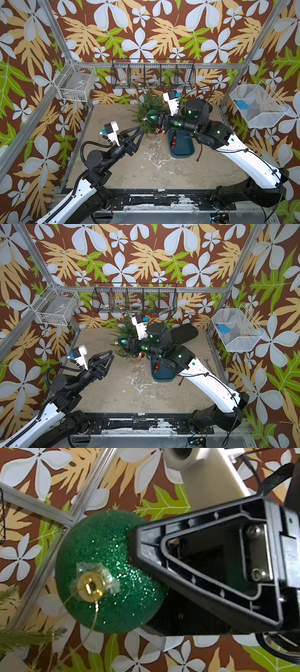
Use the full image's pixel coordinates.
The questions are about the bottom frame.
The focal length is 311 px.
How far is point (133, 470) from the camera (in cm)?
93.8
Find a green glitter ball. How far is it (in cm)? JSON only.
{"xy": [98, 560], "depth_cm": 13.0}
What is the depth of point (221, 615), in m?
0.147
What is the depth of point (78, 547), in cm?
13.5
